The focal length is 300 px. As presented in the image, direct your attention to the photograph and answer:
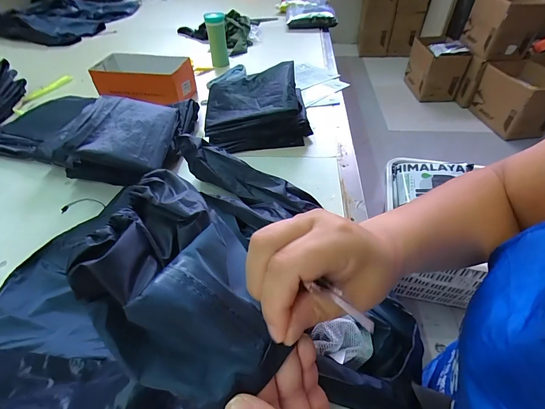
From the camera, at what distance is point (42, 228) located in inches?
26.08

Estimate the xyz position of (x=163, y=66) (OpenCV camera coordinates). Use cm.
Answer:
(-37.0, -47.0, 103.0)

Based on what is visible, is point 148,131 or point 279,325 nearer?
point 279,325

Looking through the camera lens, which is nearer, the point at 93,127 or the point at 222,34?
the point at 93,127

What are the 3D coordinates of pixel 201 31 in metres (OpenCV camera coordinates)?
(-0.322, -0.787, 1.377)

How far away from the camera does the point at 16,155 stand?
0.830 meters

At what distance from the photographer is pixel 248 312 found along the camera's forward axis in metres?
0.168

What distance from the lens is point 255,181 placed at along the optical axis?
24.05 inches

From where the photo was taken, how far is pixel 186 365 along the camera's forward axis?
15.7 centimetres

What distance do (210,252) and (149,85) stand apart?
3.087 ft

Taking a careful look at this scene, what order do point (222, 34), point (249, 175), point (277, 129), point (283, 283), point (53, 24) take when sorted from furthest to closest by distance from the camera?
point (53, 24) > point (222, 34) > point (277, 129) > point (249, 175) > point (283, 283)

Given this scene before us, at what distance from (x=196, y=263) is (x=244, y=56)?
58.07 inches

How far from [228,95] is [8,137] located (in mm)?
673

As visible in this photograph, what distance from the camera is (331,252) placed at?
16.4 centimetres

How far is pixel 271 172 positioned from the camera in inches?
29.93

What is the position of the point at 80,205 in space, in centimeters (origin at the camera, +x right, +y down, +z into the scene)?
(-44.8, 0.1, 70.6)

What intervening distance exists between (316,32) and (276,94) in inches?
43.21

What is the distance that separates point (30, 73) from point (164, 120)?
1.379 meters

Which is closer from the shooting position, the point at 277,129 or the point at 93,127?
the point at 93,127

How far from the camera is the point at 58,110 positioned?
100.3 centimetres

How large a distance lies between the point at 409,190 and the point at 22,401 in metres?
1.405

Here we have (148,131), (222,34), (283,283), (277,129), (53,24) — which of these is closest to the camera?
(283,283)

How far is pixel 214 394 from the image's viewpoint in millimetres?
149
